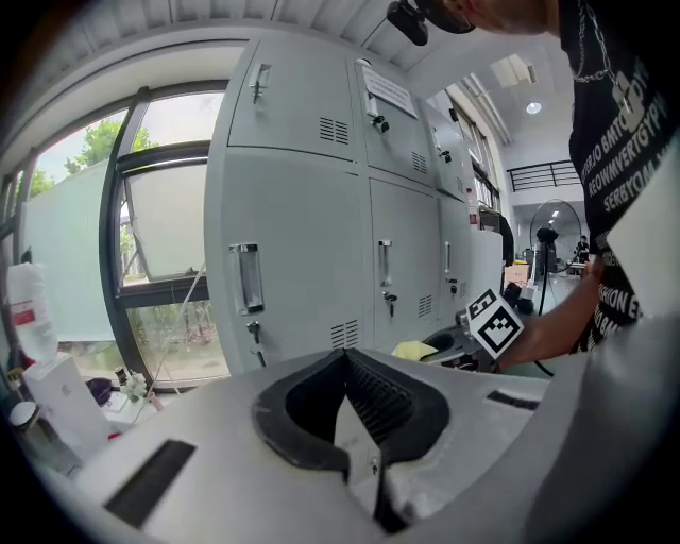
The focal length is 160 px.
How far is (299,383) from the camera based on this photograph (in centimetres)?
6.6

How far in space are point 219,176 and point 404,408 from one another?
0.346 metres

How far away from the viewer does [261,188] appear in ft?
0.749

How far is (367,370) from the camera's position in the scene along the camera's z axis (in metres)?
0.082

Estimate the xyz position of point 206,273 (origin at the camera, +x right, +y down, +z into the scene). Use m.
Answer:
(-0.211, 0.006, 0.209)

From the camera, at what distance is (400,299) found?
406 mm

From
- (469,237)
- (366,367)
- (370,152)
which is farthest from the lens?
(469,237)

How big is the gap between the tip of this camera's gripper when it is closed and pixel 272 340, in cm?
19.9

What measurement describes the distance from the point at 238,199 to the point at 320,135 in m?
0.216

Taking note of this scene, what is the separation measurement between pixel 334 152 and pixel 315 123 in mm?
78

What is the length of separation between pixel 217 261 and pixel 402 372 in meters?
0.277

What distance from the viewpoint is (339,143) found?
296 millimetres

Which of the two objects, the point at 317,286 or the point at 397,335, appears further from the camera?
the point at 397,335

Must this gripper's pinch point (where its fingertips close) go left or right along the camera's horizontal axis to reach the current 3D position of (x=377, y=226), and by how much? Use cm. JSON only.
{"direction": "right", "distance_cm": 7.6}

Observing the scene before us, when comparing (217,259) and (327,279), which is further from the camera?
(327,279)

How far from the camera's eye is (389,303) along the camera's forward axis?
386mm

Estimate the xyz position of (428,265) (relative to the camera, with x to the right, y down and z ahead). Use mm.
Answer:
(268, -15, 455)

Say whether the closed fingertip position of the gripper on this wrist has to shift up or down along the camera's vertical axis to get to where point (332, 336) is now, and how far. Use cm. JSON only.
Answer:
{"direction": "down", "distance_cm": 8.1}

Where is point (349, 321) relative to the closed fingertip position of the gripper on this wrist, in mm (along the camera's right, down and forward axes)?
(9, 56, 222)

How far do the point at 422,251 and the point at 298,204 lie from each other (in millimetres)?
361

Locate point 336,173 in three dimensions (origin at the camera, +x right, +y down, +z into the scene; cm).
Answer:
(-0.9, -19.5, 29.5)

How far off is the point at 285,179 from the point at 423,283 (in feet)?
1.458

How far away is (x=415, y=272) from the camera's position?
16.88 inches

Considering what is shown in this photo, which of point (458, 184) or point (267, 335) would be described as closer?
point (267, 335)

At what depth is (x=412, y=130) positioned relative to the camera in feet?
1.321

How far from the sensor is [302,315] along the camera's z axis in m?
0.277

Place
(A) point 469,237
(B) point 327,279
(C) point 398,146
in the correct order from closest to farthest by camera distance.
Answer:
(B) point 327,279 → (C) point 398,146 → (A) point 469,237
